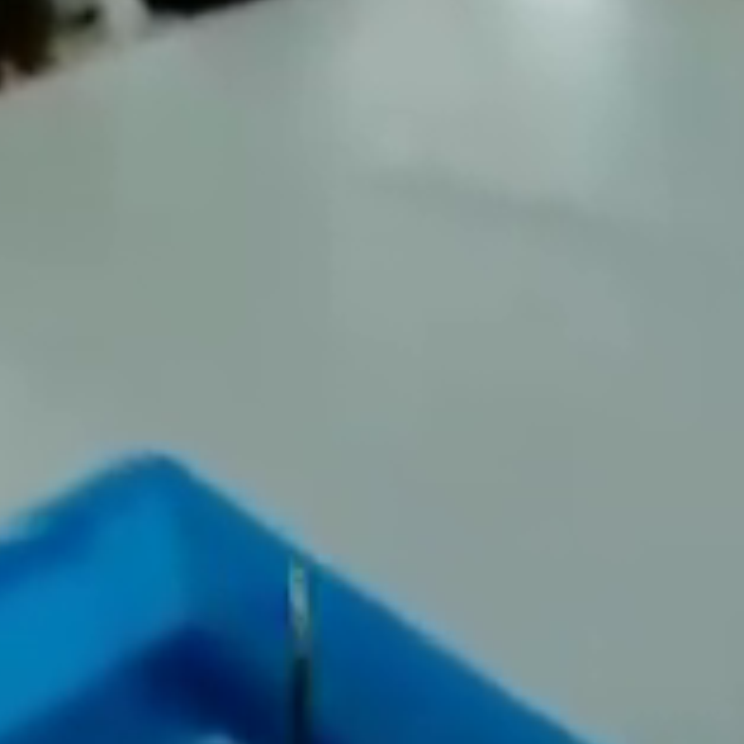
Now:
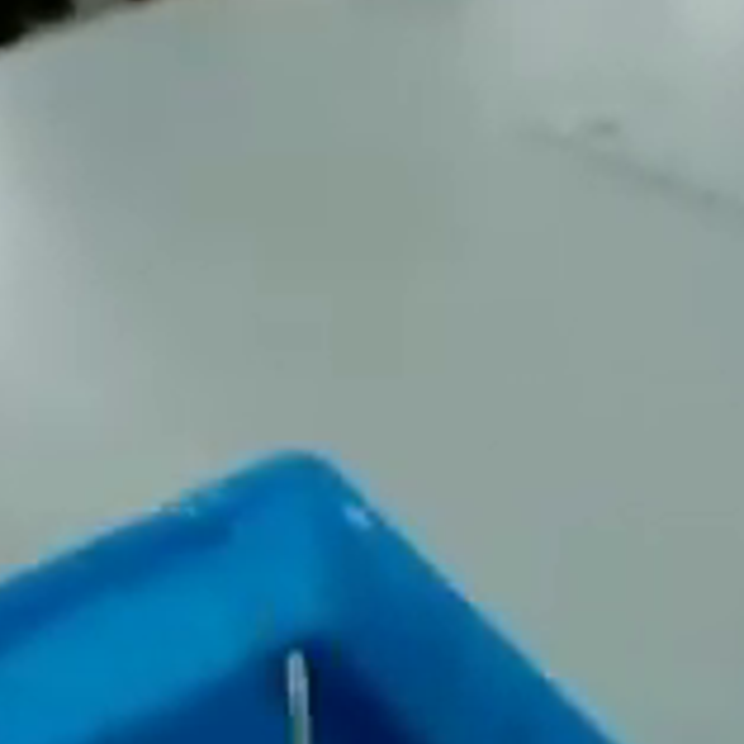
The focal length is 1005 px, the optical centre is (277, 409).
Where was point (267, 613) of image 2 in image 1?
[141, 606]
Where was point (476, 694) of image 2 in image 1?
[340, 633]
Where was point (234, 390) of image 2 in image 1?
[100, 425]
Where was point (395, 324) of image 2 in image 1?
[247, 351]
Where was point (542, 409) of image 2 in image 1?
[390, 407]
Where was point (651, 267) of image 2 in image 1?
[486, 274]
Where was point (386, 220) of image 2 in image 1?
[232, 262]
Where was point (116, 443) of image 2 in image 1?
out of view
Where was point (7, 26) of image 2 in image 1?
out of view
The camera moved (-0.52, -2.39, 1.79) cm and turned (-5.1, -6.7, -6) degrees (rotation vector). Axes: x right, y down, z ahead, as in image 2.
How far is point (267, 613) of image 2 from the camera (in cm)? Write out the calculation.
In image 1: (141, 606)
Lens distortion: small
Corrected for the turn = (141, 606) rotated by (5.1, 6.7, 6) degrees = (245, 504)
Shift in y = 504 - 613 = -109 px
Pixels from centre = 504 - 409 = 95 px
Depth = (focal length * move down - pixels from centre * move ahead) / shift = (1005 * (-2.39) - 95 * 1.79) / (-109) = (-2401.95 - 170.05) / (-109) = -2572 / (-109) = 23.6 cm
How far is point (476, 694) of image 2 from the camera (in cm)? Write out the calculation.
In image 1: (340, 633)
Lens distortion: too large to triangulate
Depth: about 18.2 cm
